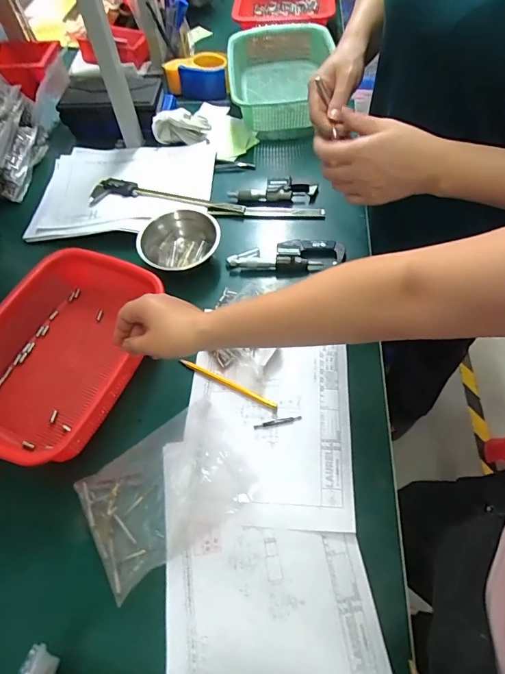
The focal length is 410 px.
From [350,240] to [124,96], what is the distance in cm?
46.9

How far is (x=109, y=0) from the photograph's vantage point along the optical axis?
3.300 feet

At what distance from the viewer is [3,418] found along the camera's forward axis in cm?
53.6

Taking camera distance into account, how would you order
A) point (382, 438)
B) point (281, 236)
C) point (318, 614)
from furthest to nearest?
1. point (281, 236)
2. point (382, 438)
3. point (318, 614)

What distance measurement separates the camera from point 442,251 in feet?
0.96

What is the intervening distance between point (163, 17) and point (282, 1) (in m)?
0.35

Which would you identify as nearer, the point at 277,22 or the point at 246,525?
the point at 246,525

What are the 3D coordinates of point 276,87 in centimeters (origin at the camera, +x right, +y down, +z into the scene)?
(5.3, -54.0, 88.9)

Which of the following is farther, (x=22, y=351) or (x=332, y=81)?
(x=22, y=351)

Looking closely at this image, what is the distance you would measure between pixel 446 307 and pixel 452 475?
1036 mm

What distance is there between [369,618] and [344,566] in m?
0.05

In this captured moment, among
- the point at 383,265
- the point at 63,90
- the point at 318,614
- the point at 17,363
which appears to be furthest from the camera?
the point at 63,90

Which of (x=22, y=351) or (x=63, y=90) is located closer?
(x=22, y=351)

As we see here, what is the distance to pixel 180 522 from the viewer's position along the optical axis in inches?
18.36

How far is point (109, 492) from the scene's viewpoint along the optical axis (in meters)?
0.48

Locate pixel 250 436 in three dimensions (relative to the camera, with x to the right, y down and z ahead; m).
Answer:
(-0.003, 0.126, 0.519)

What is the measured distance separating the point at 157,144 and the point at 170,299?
0.49 m

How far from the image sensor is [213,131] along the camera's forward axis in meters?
0.78

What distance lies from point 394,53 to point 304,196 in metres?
0.31

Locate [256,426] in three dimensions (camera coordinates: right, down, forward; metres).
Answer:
(0.005, 0.114, 0.525)

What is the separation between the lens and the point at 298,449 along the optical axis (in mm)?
506

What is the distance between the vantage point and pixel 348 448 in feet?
1.64

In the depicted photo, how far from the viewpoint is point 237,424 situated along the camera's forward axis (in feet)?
1.73
